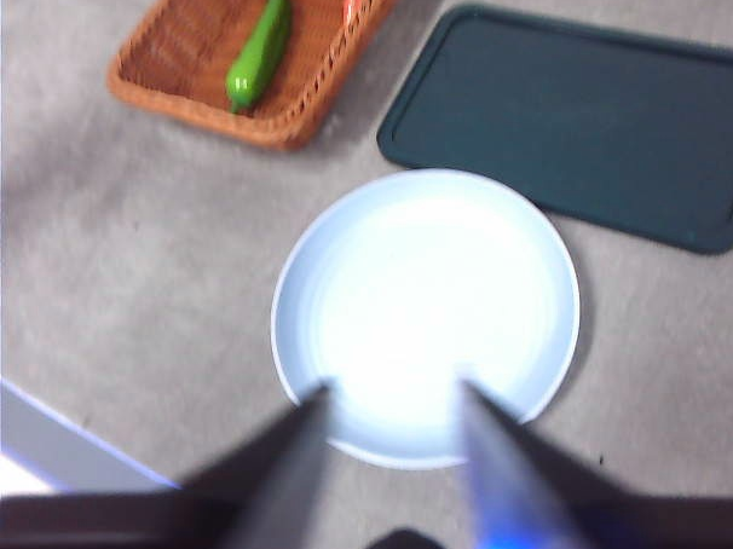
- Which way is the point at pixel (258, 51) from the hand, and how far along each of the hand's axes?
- 11.0 centimetres left, 8.8 centimetres up, 36.5 centimetres forward
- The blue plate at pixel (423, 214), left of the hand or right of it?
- right
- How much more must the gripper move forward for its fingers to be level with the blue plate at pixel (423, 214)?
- approximately 27.7 centimetres
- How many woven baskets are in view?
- There is one woven basket.
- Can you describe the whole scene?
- A pale, shallow round plate sits empty on a mottled grey surface, with a dark green rectangular tray at the upper right. At the top left, an orange-brown woven basket holds a long green pepper-like item and something reddish that is partly cut off. Blurry dark gripper fingers reach in from the bottom edge.
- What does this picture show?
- A gripper is held above a pale round plate on a grey surface, with a dark tray and a woven basket nearby.
